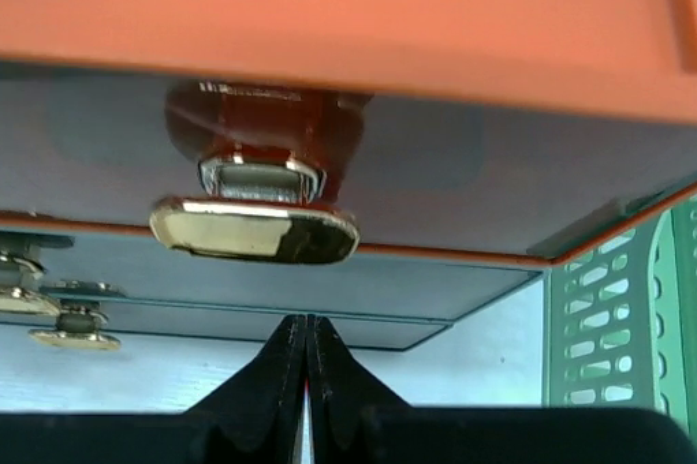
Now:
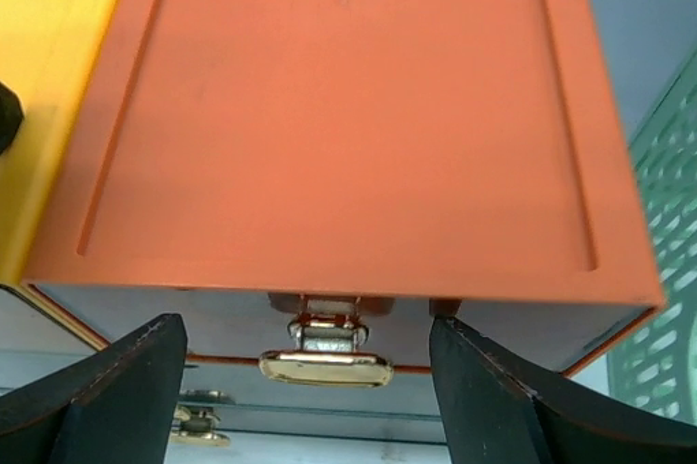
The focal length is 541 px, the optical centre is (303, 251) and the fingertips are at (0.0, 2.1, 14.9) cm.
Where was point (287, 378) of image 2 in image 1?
[195, 249]
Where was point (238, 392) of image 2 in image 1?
[132, 283]
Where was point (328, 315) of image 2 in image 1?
[262, 147]
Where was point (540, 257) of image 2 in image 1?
[614, 44]
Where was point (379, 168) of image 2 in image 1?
out of view
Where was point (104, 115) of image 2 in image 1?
out of view
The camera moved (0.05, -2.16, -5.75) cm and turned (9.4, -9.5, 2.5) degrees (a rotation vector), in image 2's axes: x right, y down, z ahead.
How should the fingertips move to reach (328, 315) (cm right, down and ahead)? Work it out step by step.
Same point in image 1: (262, 147)
Lens distortion: small
Corrected for the turn = (262, 147) rotated by (-9.4, 9.5, -2.5) degrees = (350, 237)
Shift in y = 237 - 315 = -78 px
Pixels from centre = 237 - 251 = -14 px
Depth = (focal length × move down - pixels from centre × move ahead) / shift = (541 × (-2.16) - (-14) × (-5.75)) / (-78) = (-1168.56 - 80.5) / (-78) = -1249.06 / (-78) = 16.0 cm
Right of the camera = (x - centre x) × depth / focal length = (328 - 303) × 16.0 / 541 = 0.7 cm
Down from the camera = (y - centre y) × depth / focal length = (315 - 251) × 16.0 / 541 = 1.9 cm
Offset = (right, down, depth) - fingertips = (0.7, 1.9, 16.0) - (0.0, 2.1, 14.9) = (0.7, -0.2, 1.1) cm
Would the fingertips close on that exact spot? maybe
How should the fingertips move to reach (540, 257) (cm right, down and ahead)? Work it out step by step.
Same point in image 1: (614, 44)
Lens distortion: small
Corrected for the turn = (614, 44) rotated by (-9.4, 9.5, -2.5) degrees = (717, 107)
Shift in x = 717 - 540 = 177 px
Pixels from centre = 717 - 303 = 414 px
Depth = (focal length × move right - pixels from centre × move ahead) / shift = (541 × 0.05 - 414 × (-5.75)) / 177 = (27.05 - (-2380.5)) / 177 = 2407.55 / 177 = 13.6 cm
Right of the camera = (x - centre x) × depth / focal length = (540 - 303) × 13.6 / 541 = 6.0 cm
Down from the camera = (y - centre y) × depth / focal length = (257 - 251) × 13.6 / 541 = 0.2 cm
Offset = (right, down, depth) - fingertips = (6.0, 0.2, 13.6) - (0.0, 2.1, 14.9) = (6.0, -1.9, -1.3) cm
Would the fingertips close on that exact spot? no
